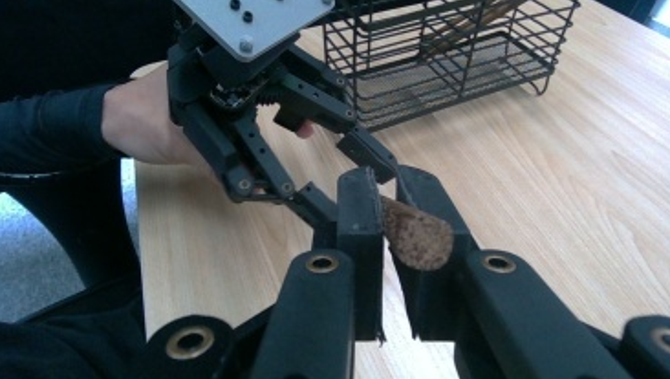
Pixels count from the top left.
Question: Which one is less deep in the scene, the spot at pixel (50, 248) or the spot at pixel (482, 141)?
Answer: The spot at pixel (482, 141)

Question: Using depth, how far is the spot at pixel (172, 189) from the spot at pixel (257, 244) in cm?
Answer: 9.6 centimetres

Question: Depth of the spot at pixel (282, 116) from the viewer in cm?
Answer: 27.4 centimetres

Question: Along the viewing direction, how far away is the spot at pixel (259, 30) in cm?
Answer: 17.9 centimetres

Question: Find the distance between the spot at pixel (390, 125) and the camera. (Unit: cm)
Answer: 33.8 centimetres

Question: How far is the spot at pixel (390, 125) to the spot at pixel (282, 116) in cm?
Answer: 10.5 centimetres

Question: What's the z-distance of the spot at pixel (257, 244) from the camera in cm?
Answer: 29.4 centimetres

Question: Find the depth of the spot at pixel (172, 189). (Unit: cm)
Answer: 33.5 centimetres

